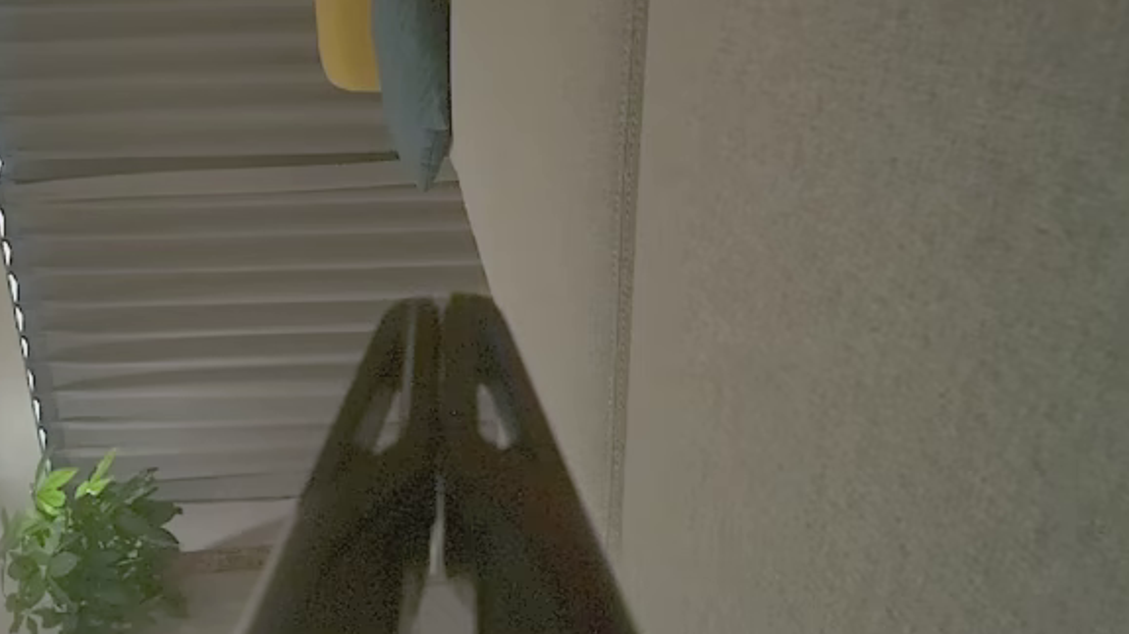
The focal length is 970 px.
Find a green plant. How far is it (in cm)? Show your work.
Position in the image: (85, 564)
Edges: (9, 627), (157, 497)
Span in the image = √((157 − 9)² + (627 − 497)²) = 197 px
Actual span ≈ 75.2 cm
Distance from the camera = focal length × actual span ÷ span in the image = 970 × 75.2 ÷ 197 = 370.3 cm
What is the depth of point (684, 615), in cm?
36.8
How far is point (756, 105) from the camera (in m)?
0.281
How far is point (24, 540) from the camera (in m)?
3.630
